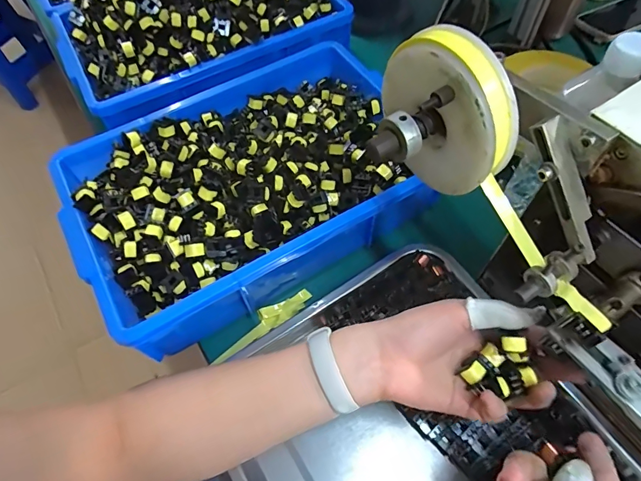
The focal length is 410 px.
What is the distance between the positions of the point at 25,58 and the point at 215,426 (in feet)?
6.484

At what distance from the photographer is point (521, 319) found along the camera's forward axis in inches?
11.47

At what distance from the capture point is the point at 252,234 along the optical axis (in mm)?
388

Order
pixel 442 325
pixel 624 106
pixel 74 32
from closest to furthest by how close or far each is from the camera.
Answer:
pixel 624 106 < pixel 442 325 < pixel 74 32

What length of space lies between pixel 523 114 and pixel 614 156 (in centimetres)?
5.6

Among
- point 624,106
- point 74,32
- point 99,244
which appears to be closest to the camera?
point 624,106

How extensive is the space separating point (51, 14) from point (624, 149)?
70.6 cm

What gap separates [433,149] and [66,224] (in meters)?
0.340

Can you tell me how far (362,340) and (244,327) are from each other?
0.169 meters

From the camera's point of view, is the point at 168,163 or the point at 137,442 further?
the point at 168,163

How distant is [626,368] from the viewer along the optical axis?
9.69 inches

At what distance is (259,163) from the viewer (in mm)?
405

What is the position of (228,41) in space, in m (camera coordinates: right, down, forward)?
(-0.117, -0.254, 0.521)

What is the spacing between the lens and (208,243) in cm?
37.5

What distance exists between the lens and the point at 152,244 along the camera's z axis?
0.387 m

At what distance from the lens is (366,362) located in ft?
0.999

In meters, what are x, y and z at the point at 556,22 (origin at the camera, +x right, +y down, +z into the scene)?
(0.364, -0.336, 0.630)

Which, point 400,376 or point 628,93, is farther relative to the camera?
point 400,376

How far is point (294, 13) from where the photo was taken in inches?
21.39

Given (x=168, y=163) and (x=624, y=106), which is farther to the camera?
(x=168, y=163)

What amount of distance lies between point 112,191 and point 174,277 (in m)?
0.110

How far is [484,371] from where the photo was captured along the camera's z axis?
0.992 feet

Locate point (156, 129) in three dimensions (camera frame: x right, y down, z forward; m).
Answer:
(-0.179, -0.122, 0.446)
